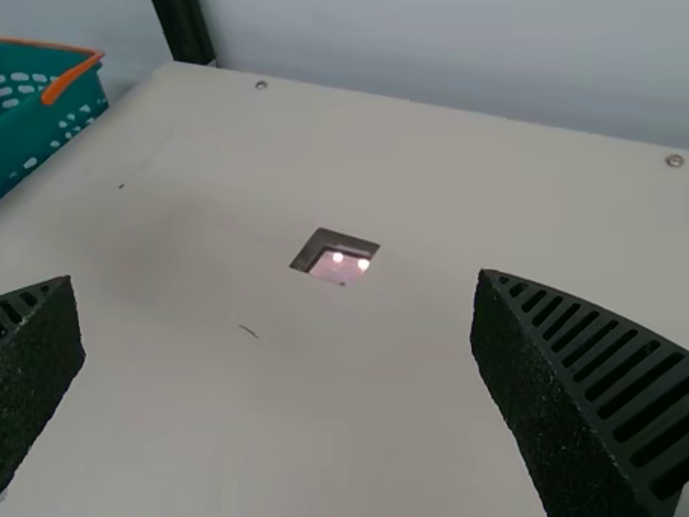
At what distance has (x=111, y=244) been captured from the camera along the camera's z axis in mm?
557

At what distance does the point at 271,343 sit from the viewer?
1.481ft

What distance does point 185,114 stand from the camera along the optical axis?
692 millimetres

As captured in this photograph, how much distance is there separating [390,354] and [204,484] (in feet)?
0.516

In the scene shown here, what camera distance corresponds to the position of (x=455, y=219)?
51.3cm

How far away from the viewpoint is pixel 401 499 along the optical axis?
0.358 meters

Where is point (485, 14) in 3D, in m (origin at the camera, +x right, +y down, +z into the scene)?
(0.134, -0.232, 0.588)

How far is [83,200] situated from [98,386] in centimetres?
24.3

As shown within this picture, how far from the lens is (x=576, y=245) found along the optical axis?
473 mm

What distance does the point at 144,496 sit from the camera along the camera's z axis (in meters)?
0.380

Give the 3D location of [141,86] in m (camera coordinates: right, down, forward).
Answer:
(-0.257, -0.216, 0.749)

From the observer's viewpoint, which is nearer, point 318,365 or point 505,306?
point 505,306

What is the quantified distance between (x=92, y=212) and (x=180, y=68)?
26.4 cm

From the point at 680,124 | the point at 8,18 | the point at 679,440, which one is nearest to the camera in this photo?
the point at 679,440

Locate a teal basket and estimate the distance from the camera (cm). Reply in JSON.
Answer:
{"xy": [9, 162], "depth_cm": 63.4}

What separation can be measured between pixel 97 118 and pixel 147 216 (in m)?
0.214

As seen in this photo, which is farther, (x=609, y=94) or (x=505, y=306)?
(x=609, y=94)

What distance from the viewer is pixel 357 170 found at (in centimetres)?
57.7
